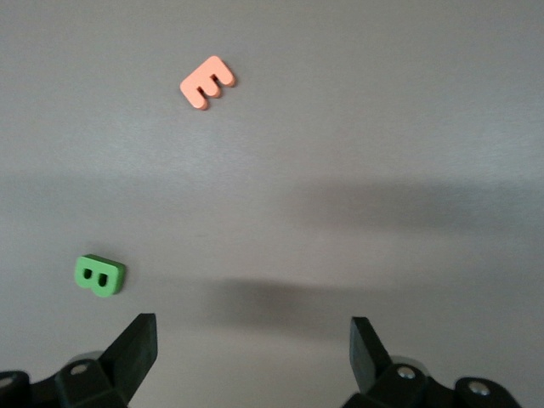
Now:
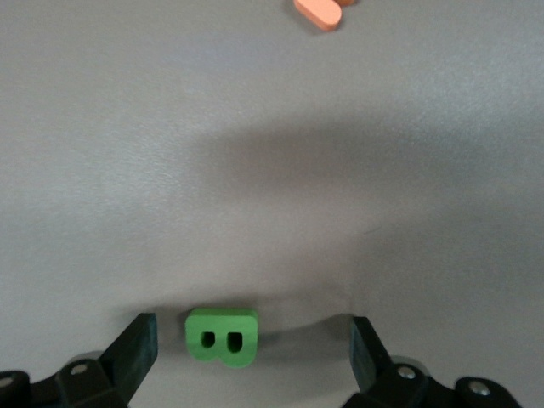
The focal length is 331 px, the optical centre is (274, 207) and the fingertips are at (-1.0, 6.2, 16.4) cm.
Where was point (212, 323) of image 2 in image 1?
[91, 264]
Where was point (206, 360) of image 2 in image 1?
[83, 286]
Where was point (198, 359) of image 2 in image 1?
[80, 284]
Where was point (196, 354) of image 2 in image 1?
[78, 280]
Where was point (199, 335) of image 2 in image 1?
[82, 269]
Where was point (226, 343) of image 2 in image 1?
[97, 279]
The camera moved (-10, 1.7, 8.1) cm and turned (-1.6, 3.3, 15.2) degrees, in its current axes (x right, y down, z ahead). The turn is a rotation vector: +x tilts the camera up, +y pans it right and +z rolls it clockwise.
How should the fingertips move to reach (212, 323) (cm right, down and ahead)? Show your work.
Same point in image 1: (91, 264)
Lens distortion: small
Without the rotation = (91, 264) rotated by (1.6, -3.3, -15.2) degrees = (88, 306)
Parallax in x = 88 - 212 = -124 px
Pixels from centre = 88 - 274 = -186 px
Depth = (focal length · move right - pixels from centre · move ahead) / parallax = (331 · (-10) - (-186) · 8.1) / (-124) = (-3310 - (-1506.6)) / (-124) = -1803.4 / (-124) = 14.5 cm
Right of the camera = (x - centre x) · depth / focal length = (212 - 274) · 14.5 / 331 = -2.7 cm
Down from the camera = (y - centre y) · depth / focal length = (323 - 207) · 14.5 / 331 = 5.1 cm
Offset = (right, down, depth) - fingertips = (-2.7, 5.1, 14.5) - (-1.0, 6.2, 16.4) = (-1.7, -1.1, -1.9) cm
If I closed now, would that point be between the fingertips? maybe
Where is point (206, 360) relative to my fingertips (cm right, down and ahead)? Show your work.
Same point in image 1: (83, 286)
Lens distortion: small
Without the rotation = (83, 286) rotated by (1.6, -3.3, -15.2) degrees = (86, 330)
Parallax in x = 86 - 206 = -120 px
Pixels from centre = 86 - 274 = -188 px
Depth = (focal length · move right - pixels from centre · move ahead) / parallax = (331 · (-10) - (-188) · 8.1) / (-120) = (-3310 - (-1522.8)) / (-120) = -1787.2 / (-120) = 14.9 cm
Right of the camera = (x - centre x) · depth / focal length = (206 - 274) · 14.9 / 331 = -3.1 cm
Down from the camera = (y - centre y) · depth / focal length = (360 - 207) · 14.9 / 331 = 6.9 cm
Offset = (right, down, depth) - fingertips = (-3.1, 6.9, 14.9) - (-1.0, 6.2, 16.4) = (-2.1, 0.7, -1.5) cm
If I closed now, would that point be between the fingertips? maybe
